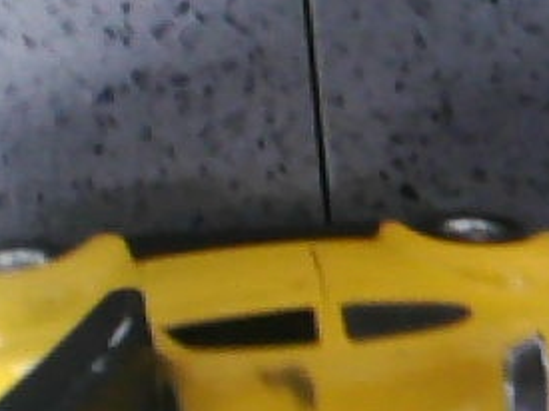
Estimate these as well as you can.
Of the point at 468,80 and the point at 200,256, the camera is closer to the point at 200,256.
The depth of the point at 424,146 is 15.9 centimetres.
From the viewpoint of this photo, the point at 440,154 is 15.9 centimetres away.
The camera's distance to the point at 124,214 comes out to 15.7 centimetres.
